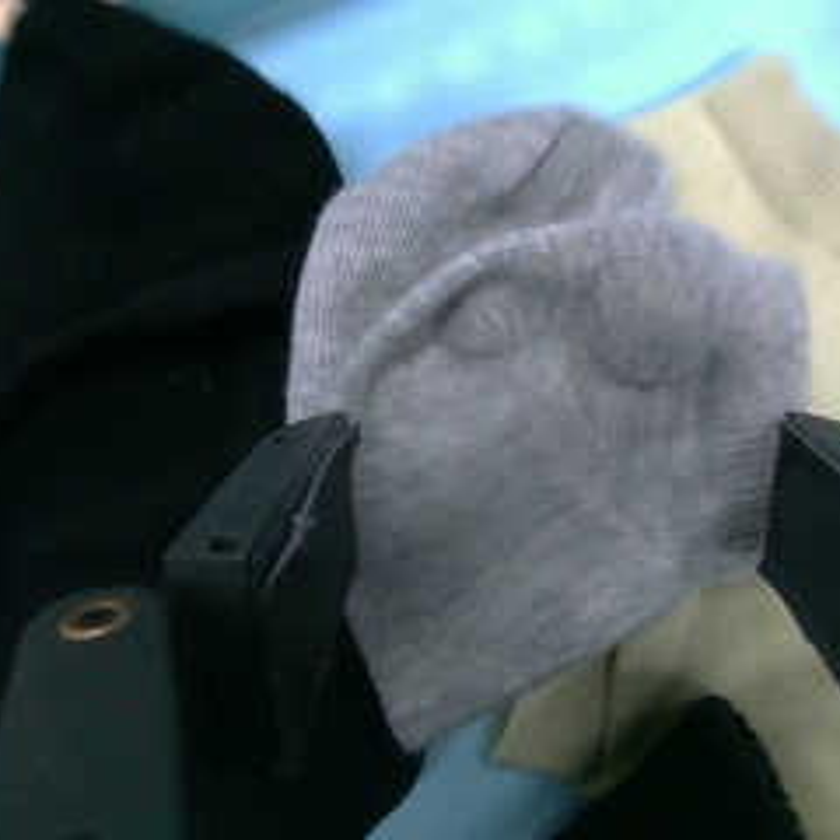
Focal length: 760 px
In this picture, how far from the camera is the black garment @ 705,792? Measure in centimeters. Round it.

11cm

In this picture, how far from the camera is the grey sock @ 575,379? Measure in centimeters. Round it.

9cm

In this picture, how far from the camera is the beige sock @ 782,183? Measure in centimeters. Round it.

14cm

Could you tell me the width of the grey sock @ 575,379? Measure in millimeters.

60mm

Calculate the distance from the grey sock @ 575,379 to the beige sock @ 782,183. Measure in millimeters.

78mm

